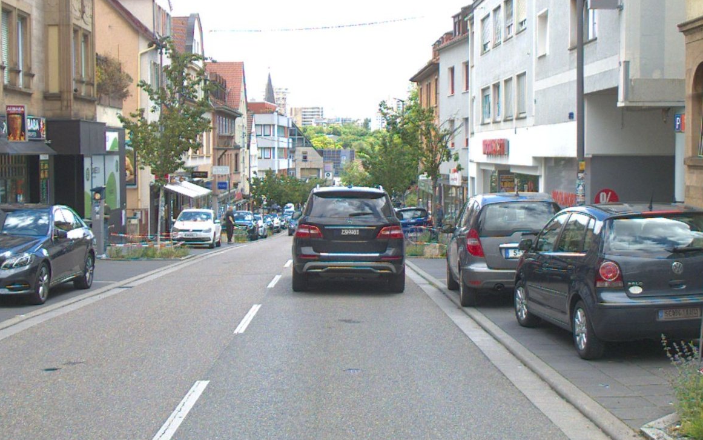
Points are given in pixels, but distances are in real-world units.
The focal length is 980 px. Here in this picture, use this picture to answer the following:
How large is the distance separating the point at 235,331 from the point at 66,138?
19.8 m

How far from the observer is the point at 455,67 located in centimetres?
5368

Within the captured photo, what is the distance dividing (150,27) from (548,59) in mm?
25774

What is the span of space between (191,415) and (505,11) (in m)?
31.6

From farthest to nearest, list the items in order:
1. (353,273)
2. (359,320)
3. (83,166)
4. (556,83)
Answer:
(83,166)
(556,83)
(353,273)
(359,320)

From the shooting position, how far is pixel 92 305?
15418mm

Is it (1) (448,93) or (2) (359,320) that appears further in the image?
(1) (448,93)

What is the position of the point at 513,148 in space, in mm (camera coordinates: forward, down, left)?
(35589, -2488, -5890)

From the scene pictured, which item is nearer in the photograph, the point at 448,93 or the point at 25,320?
the point at 25,320

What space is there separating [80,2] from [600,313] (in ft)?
82.7

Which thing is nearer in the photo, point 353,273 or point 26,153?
point 353,273

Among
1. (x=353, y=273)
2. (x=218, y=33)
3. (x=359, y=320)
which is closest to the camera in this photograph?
(x=359, y=320)

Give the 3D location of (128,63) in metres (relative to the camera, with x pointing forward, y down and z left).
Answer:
(46.97, -7.18, 10.73)

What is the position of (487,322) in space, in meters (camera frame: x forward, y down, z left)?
(12.56, 1.25, -1.74)

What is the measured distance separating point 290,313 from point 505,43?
82.9 feet

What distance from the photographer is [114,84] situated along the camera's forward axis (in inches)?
1534

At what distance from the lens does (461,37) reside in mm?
52059

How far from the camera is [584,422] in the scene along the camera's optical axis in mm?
7116

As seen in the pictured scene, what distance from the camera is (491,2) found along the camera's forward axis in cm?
3947

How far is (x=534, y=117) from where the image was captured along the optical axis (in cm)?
3188

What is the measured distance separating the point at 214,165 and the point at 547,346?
67.3 meters

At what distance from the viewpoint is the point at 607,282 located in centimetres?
917

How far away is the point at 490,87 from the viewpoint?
40.8 m
